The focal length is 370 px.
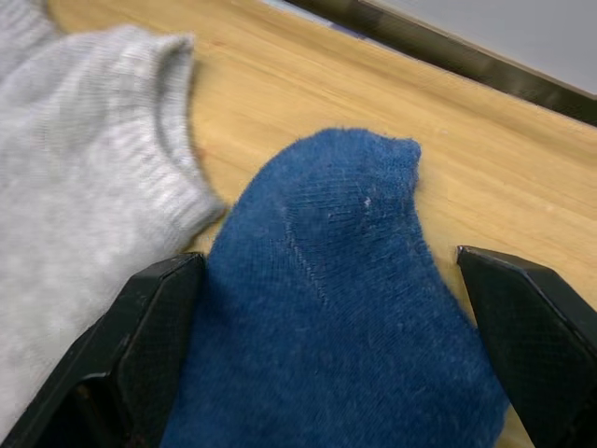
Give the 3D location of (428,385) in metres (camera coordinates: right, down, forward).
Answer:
(0.030, 0.039, 0.085)

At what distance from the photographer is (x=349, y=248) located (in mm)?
94

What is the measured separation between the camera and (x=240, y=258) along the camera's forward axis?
0.09m

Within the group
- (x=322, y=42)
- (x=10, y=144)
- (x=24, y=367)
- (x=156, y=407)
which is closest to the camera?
(x=156, y=407)

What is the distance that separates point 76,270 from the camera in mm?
99

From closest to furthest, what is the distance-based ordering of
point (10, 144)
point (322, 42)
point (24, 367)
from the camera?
point (24, 367) → point (10, 144) → point (322, 42)

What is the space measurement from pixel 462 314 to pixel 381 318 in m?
0.02

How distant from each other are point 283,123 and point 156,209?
0.05m

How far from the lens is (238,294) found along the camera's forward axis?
0.303 feet

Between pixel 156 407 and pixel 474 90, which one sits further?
pixel 474 90

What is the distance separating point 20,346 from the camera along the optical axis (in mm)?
93

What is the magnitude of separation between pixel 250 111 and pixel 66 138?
5.9 centimetres

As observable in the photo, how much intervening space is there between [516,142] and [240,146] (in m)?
0.09

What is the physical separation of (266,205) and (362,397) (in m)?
0.05

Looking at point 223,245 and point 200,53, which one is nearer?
point 223,245

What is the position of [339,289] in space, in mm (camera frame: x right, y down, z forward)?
(10, 18, 92)

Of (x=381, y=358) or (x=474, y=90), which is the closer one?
(x=381, y=358)

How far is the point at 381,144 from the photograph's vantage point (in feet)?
0.34

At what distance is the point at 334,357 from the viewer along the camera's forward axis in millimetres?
89

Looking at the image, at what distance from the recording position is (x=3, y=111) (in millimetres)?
115

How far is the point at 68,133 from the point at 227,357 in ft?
0.28

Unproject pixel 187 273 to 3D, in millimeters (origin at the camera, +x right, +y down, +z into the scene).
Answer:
(-27, 13, 89)

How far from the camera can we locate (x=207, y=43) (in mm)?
135
